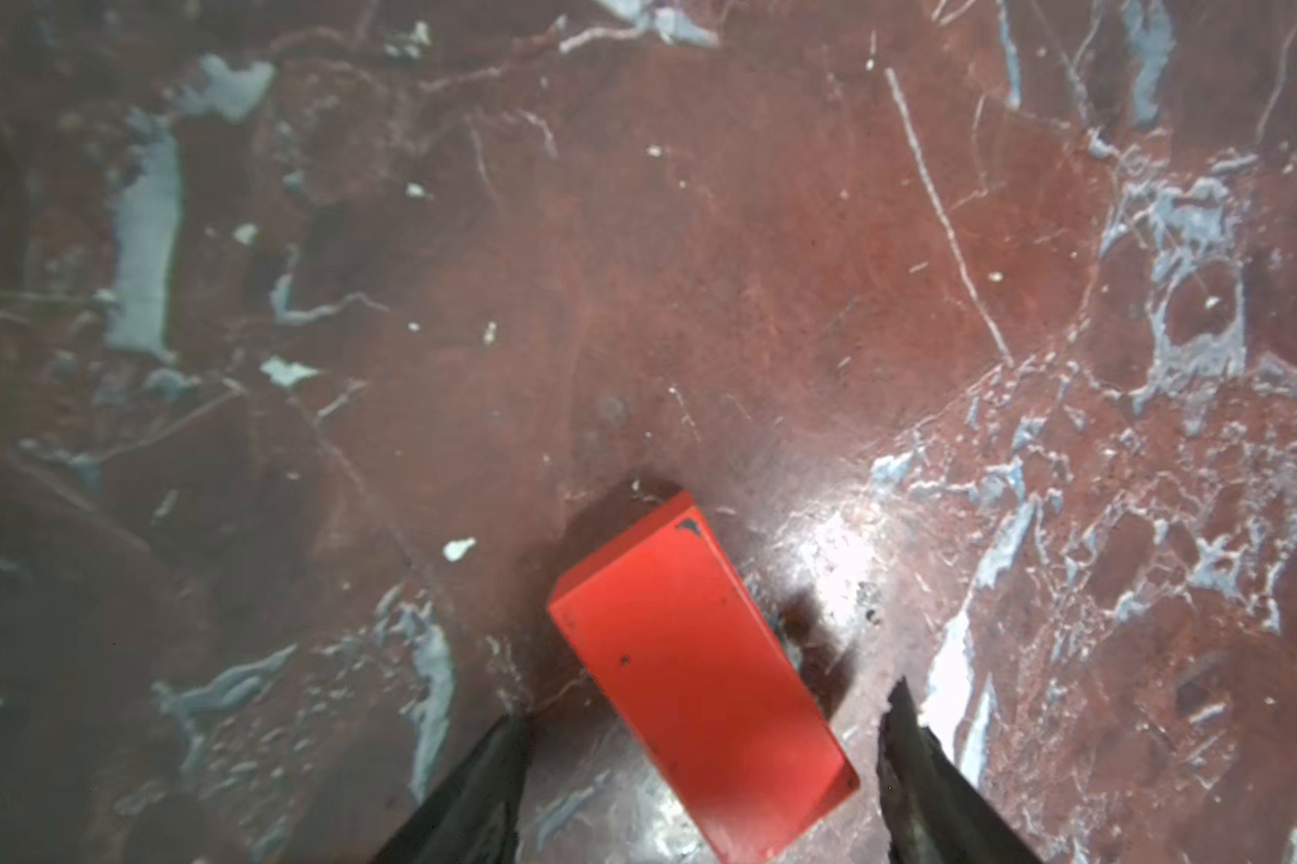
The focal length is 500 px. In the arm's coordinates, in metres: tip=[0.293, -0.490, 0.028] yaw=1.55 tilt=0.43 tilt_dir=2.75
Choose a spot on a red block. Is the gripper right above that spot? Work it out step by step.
Red block: pixel (692, 677)
Going straight down, the gripper lands at: (701, 732)
Error right in the image ≈ -0.003 m
Error up in the image ≈ 0.014 m
Image right, in the arm's axes = (cos(yaw), sin(yaw)) = (cos(1.55), sin(1.55)) = (0.021, 1.000)
Image up, in the arm's axes = (-sin(yaw), cos(yaw)) = (-1.000, 0.021)
Move = error right × image right + error up × image up = -0.003 × (0.021, 1.000) + 0.014 × (-1.000, 0.021) = (-0.014, -0.003) m
Target = tip + move = (0.293, -0.490) + (-0.014, -0.003) = (0.279, -0.493) m
Length of the move = √((-0.014)² + (-0.003)²) = 0.014 m
Lined up (within 0.02 m)? 0.014 < 0.02, so yes
